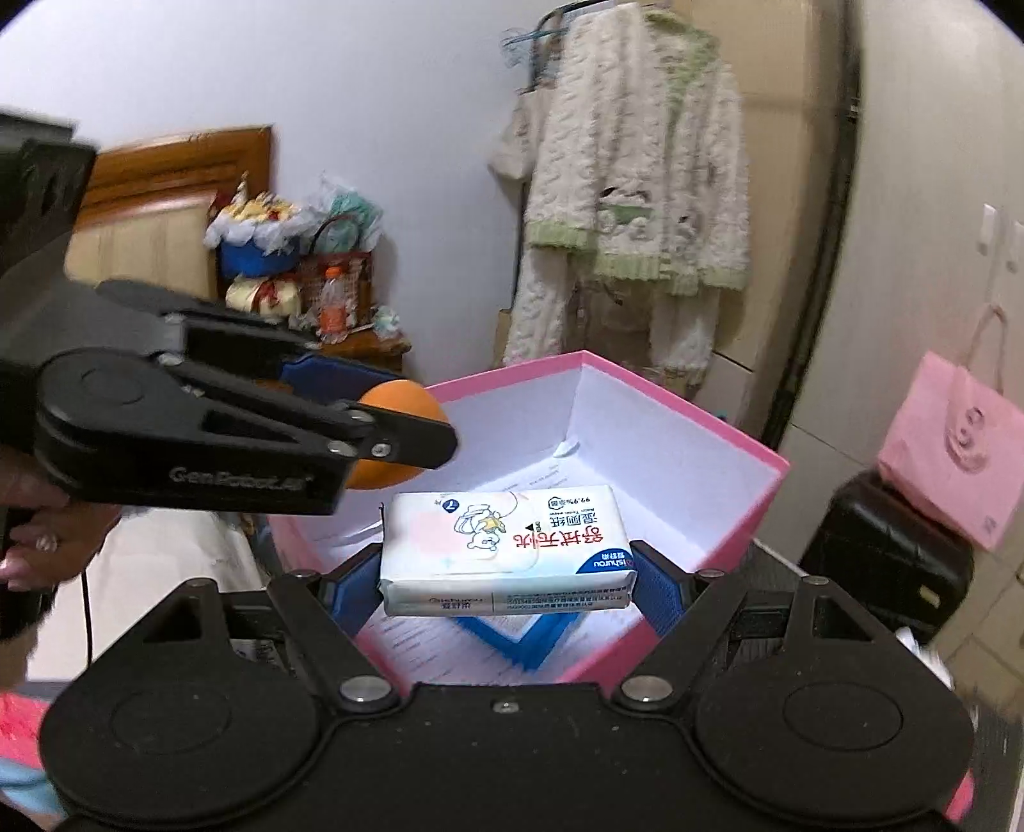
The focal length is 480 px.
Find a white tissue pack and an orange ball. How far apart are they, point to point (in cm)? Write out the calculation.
White tissue pack: pixel (467, 553), depth ~ 12.8 cm
Orange ball: pixel (400, 394), depth ~ 18.3 cm
Difference in the image plane ~ 5.8 cm
Depth difference = 18.3 - 12.8 = 5.5 cm
Straight-line distance = sqrt(difference in the image plane**2 + depth difference**2) = sqrt(5.8**2 + 5.5**2) = 8.0 cm
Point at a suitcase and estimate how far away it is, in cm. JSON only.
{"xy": [897, 561], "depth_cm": 61.4}
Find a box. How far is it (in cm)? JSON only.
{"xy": [695, 486], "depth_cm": 35.6}
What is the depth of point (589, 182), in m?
0.793
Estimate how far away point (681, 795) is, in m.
0.038
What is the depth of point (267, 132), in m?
0.931
